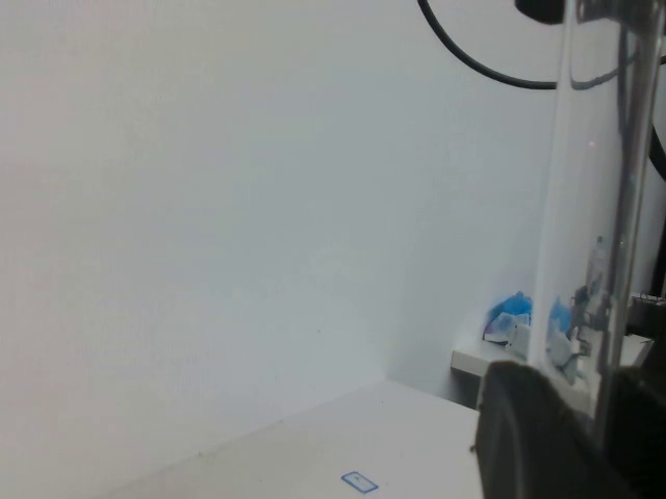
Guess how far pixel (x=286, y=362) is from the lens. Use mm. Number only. 646
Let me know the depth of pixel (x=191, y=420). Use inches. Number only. 22.3
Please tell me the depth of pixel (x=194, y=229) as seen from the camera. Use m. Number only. 0.526
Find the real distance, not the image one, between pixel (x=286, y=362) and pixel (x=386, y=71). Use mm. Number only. 328
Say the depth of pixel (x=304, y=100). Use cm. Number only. 59.4
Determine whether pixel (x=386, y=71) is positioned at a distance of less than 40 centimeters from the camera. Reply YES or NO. NO
